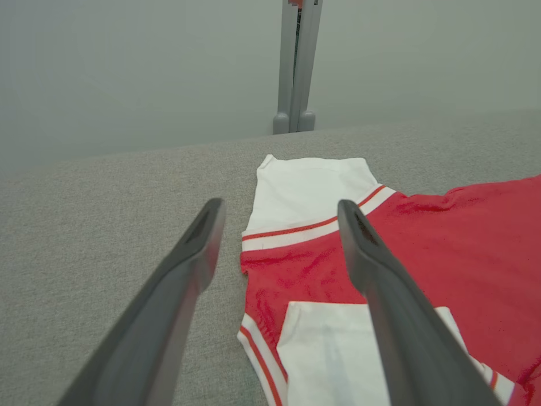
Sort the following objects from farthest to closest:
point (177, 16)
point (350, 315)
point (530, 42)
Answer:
point (530, 42) > point (177, 16) > point (350, 315)

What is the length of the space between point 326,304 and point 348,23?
57.8cm

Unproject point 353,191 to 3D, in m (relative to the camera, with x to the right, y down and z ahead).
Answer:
(0.086, -0.012, 0.284)

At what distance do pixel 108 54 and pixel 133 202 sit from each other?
1.253 feet

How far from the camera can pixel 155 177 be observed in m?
0.312

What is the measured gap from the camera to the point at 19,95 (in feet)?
1.669

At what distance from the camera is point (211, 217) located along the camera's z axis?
93mm

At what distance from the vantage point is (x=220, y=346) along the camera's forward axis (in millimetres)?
192

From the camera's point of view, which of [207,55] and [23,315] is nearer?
[23,315]

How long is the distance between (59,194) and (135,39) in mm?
348

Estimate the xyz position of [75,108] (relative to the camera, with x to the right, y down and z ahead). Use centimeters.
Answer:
(-39.4, -19.3, 55.1)

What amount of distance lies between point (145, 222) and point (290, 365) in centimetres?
17.7

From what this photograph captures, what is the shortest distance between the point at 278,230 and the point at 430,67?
26.82 inches

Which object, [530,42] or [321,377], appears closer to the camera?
[321,377]

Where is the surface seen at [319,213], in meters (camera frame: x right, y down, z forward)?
(0.047, 0.010, 0.263)

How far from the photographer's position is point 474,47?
0.656 m

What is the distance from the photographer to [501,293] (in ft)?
0.716

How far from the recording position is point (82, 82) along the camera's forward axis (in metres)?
0.519

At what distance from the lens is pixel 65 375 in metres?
0.178

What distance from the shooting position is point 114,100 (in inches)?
21.97

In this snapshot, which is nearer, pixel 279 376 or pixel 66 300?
pixel 279 376

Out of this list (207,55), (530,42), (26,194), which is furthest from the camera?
(530,42)

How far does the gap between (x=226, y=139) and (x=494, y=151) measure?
1.734 feet
